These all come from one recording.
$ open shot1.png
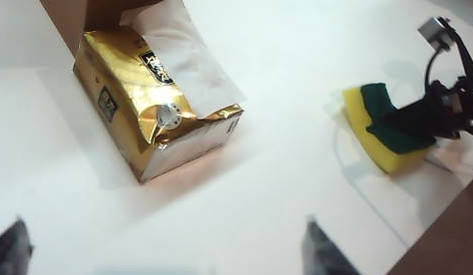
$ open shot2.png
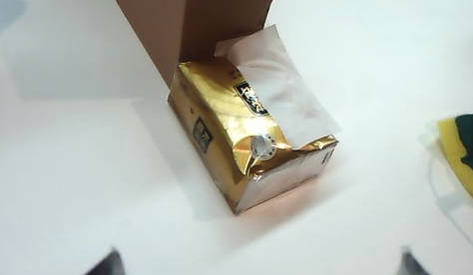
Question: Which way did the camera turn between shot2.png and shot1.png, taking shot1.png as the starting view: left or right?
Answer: left

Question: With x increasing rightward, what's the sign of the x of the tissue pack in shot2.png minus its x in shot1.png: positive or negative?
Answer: positive

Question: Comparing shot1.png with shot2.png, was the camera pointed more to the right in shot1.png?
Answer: yes

